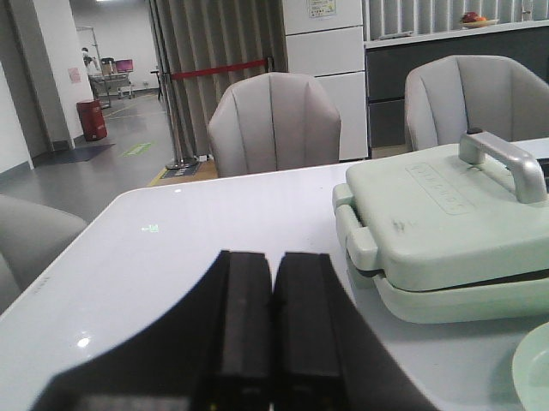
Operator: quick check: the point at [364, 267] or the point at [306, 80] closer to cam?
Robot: The point at [364, 267].
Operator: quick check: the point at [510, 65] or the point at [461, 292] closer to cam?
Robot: The point at [461, 292].
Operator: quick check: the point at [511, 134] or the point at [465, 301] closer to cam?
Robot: The point at [465, 301].
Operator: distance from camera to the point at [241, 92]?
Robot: 1.60 m.
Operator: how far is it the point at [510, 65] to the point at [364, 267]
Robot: 1.24 m.
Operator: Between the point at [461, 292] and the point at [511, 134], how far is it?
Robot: 1.19 m.
